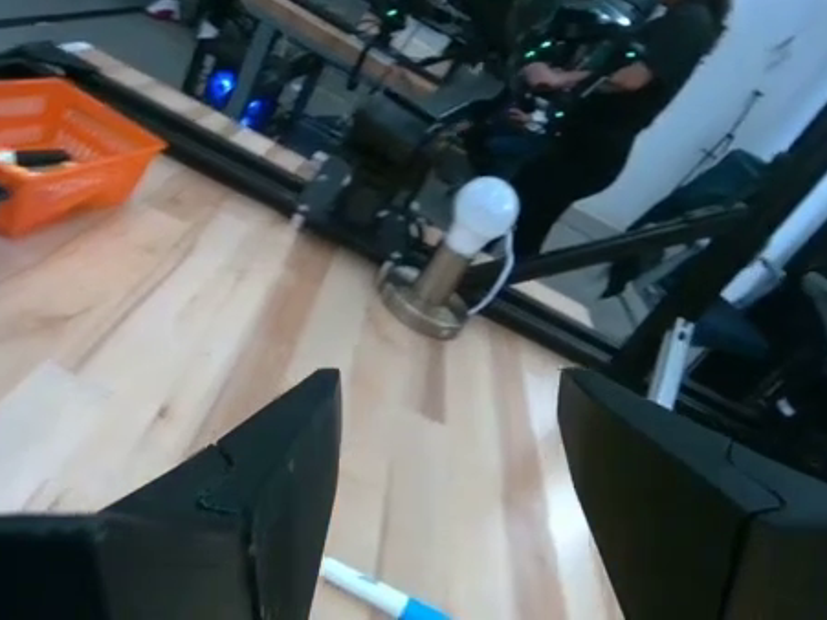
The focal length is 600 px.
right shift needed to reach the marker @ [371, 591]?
nope

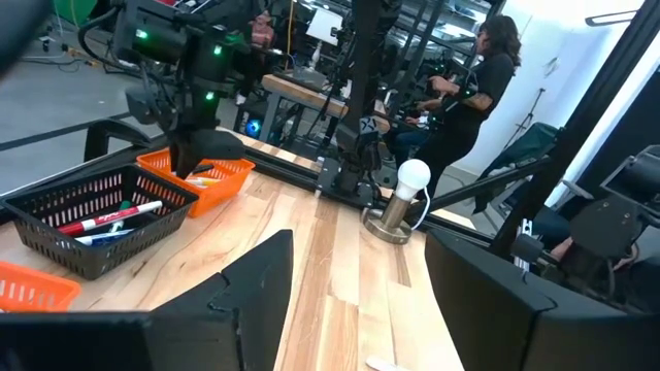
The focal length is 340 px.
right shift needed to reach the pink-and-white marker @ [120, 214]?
nope

